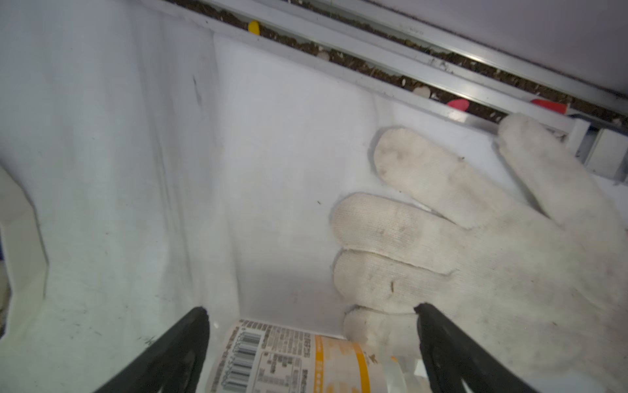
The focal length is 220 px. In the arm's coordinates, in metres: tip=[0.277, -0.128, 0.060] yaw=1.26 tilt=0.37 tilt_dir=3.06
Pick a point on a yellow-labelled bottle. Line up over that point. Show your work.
Yellow-labelled bottle: pixel (288, 357)
Where the gripper would land: (314, 266)
Error right in the picture ~ -0.010 m
Error up in the picture ~ -0.027 m
Picture right, in the arm's axes = (cos(yaw), sin(yaw)) = (cos(1.26), sin(1.26)) = (0.306, 0.952)
Picture up, in the arm's axes = (-sin(yaw), cos(yaw)) = (-0.952, 0.306)
Move = error right * picture right + error up * picture up = -0.010 * (0.306, 0.952) + (-0.027) * (-0.952, 0.306) = (0.023, -0.018) m
Goal = tip + move = (0.277, -0.128) + (0.023, -0.018) = (0.300, -0.146) m
Length of the move = sqrt(0.023**2 + (-0.018)**2) = 0.029 m
Lined up to begin with (within 0.02 m)? 0.029 >= 0.02, so no
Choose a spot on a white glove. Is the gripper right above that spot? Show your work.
White glove: pixel (476, 254)
Where the gripper would land: (314, 266)
Error right in the picture ~ 0.098 m
Error up in the picture ~ 0.009 m
Picture right, in the arm's axes = (cos(yaw), sin(yaw)) = (cos(1.26), sin(1.26)) = (0.306, 0.952)
Picture up, in the arm's axes = (-sin(yaw), cos(yaw)) = (-0.952, 0.306)
Move = error right * picture right + error up * picture up = 0.098 * (0.306, 0.952) + 0.009 * (-0.952, 0.306) = (0.021, 0.096) m
Goal = tip + move = (0.277, -0.128) + (0.021, 0.096) = (0.298, -0.032) m
Length of the move = sqrt(0.021**2 + 0.096**2) = 0.098 m
Lined up (within 0.02 m)? 0.098 >= 0.02, so no
